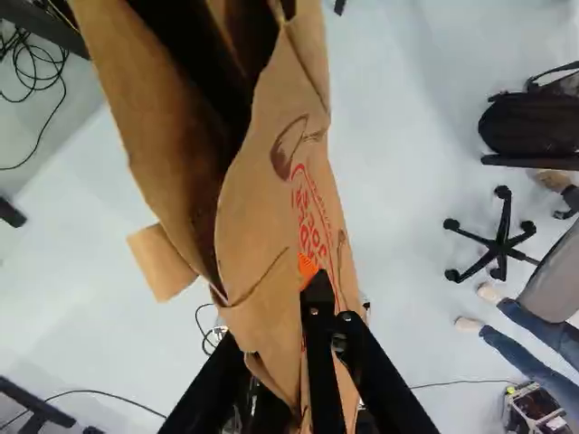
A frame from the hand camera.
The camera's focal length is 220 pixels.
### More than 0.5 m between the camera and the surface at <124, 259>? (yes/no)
Yes

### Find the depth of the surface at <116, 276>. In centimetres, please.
~116.9 cm

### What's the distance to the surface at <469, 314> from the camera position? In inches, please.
~64.1 in

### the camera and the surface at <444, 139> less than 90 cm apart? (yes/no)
No

